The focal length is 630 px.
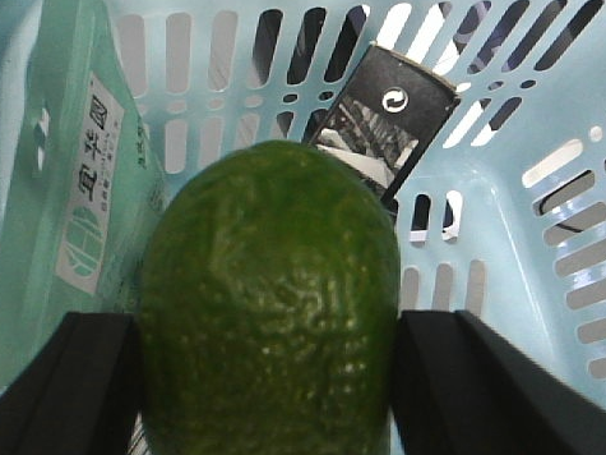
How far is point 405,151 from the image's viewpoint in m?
0.28

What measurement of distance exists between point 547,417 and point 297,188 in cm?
5.5

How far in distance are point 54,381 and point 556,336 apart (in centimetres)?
32.7

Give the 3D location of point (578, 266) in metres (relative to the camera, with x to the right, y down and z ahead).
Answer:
(0.142, 0.020, 0.342)

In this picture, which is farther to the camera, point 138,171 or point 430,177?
point 430,177

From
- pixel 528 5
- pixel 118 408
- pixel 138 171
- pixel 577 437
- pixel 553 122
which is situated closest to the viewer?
pixel 577 437

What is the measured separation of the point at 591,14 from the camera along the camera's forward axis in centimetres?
27.3

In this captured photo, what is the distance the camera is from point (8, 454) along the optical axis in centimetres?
7.6

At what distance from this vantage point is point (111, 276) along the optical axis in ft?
0.66

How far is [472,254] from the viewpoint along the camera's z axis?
1.209 feet

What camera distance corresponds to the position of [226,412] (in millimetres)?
108

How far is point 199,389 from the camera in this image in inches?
4.27

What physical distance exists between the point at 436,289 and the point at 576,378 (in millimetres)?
84

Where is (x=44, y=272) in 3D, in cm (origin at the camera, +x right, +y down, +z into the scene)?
(-6.5, 1.1, 15.8)

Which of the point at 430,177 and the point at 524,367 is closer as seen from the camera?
the point at 524,367

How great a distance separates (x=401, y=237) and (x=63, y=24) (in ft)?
0.78

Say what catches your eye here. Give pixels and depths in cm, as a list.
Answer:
- white label (91, 196): 18.7 cm
- bumpy dark green oval fruit (268, 326): 10.4 cm

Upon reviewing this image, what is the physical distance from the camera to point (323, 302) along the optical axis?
0.11 meters
